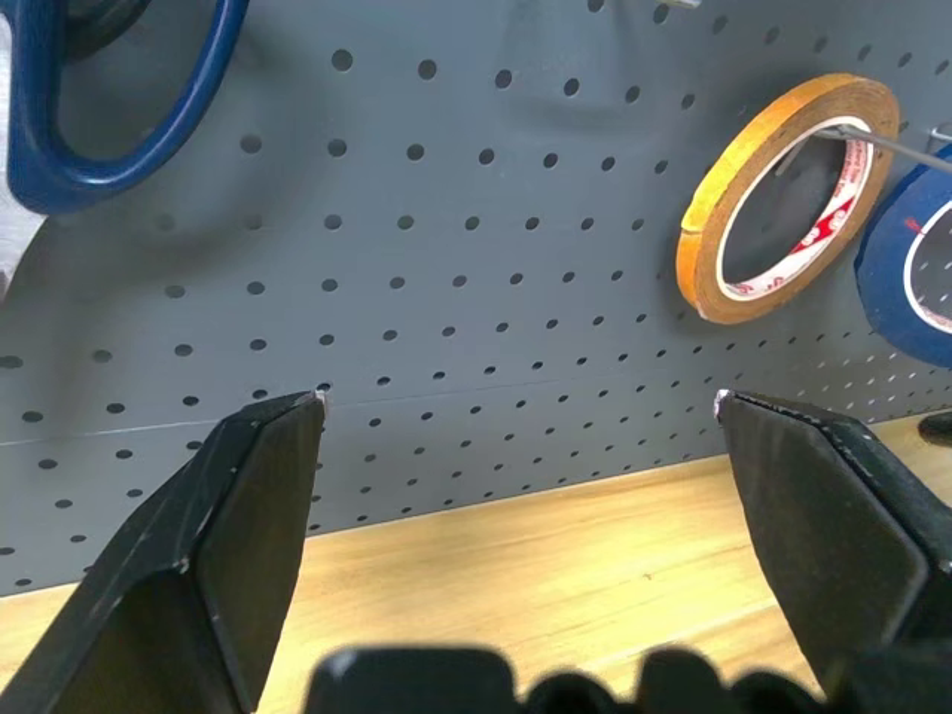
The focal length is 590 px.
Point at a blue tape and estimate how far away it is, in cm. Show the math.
Pixel: (917, 208)
Endpoints: (902, 180), (902, 350)
Apparent size = 350 - 180 = 170 px
Real size ≈ 7.8 cm
Depth = focal length * real size / apparent size = 590 * 7.8 / 170 = 27.1 cm
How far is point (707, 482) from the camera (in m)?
0.38
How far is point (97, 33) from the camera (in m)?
0.12
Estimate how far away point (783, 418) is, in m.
0.09
